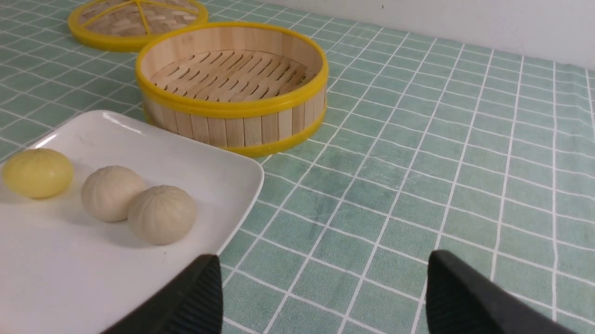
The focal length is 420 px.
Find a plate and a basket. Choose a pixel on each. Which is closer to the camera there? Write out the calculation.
Plate: pixel (81, 272), depth: about 33.2 cm
Basket: pixel (232, 75), depth: about 55.2 cm
Depths: 33.2 < 55.2
Answer: plate
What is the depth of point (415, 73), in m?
0.64
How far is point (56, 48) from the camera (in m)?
0.65
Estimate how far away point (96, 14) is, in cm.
69.3
